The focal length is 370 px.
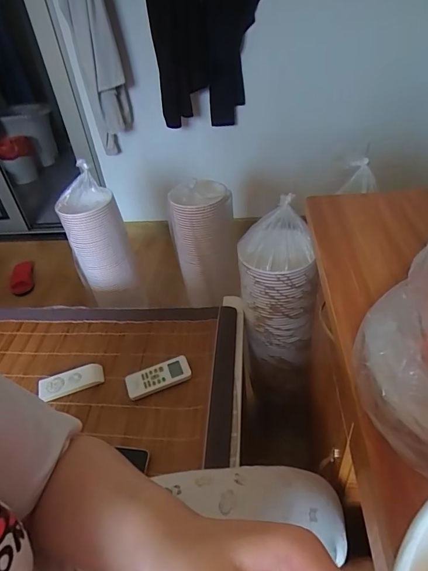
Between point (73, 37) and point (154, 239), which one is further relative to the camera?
point (154, 239)

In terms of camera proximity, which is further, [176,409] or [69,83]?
[69,83]

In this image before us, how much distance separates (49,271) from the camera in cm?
198.9

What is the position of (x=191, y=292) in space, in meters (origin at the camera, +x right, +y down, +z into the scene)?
(-0.076, 0.023, 1.257)

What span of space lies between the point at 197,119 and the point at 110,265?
0.810 metres

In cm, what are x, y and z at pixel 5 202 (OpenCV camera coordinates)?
(-116.3, -46.5, 208.2)

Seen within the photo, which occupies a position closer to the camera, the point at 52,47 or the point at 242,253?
the point at 242,253

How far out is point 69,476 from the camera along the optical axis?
0.327 metres

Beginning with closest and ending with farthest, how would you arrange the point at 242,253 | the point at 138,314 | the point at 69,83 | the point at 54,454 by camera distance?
1. the point at 54,454
2. the point at 242,253
3. the point at 138,314
4. the point at 69,83

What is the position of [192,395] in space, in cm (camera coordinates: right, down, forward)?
(-4.3, 21.6, 73.0)

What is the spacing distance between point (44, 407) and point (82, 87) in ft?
5.276

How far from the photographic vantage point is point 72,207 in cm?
107.5

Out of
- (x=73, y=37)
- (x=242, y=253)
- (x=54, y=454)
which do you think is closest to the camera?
(x=54, y=454)

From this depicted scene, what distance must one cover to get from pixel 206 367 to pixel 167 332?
151 mm

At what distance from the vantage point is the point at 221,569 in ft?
0.553

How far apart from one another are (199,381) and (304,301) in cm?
28.2

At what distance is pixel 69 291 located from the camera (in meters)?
1.976

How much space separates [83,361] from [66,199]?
1.645ft

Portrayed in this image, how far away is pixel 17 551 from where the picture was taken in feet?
0.834

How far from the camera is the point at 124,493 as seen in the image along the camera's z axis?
261 mm

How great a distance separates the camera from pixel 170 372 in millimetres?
772

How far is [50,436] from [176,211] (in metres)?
0.790

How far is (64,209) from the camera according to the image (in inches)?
42.16
